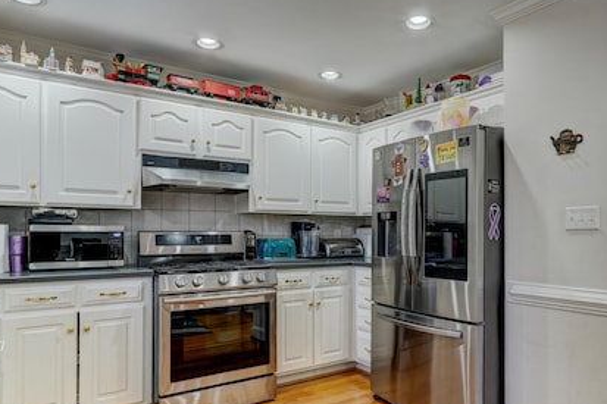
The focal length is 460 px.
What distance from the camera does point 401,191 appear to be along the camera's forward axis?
301cm

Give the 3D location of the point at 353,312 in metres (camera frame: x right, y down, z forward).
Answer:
(0.42, 0.91, 3.77)

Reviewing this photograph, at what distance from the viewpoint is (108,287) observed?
114 inches

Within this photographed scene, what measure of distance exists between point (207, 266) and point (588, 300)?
2264mm

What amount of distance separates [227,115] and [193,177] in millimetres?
574

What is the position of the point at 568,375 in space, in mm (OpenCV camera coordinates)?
(1327, 872, 2166)

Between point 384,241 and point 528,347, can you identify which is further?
point 384,241

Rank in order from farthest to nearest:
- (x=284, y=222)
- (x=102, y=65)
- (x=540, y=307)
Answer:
(x=284, y=222) → (x=102, y=65) → (x=540, y=307)

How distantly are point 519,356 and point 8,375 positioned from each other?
276 cm

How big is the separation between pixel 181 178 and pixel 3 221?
112 centimetres

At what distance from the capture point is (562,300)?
2188 millimetres

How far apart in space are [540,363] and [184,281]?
2.14m

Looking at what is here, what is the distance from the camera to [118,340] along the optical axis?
291 centimetres

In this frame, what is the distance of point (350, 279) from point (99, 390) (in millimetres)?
1905

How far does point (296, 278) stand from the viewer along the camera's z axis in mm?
3535

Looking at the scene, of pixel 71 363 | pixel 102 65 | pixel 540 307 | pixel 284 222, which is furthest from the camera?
pixel 284 222

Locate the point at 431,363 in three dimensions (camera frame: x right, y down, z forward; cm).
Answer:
(77, 97, 269)

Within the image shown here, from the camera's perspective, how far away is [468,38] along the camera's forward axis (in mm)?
3014

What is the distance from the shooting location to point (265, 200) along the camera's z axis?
3.79 meters

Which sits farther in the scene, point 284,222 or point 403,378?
point 284,222

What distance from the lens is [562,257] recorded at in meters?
2.22

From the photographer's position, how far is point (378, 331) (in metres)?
3.18

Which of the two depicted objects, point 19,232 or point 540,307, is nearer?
point 540,307
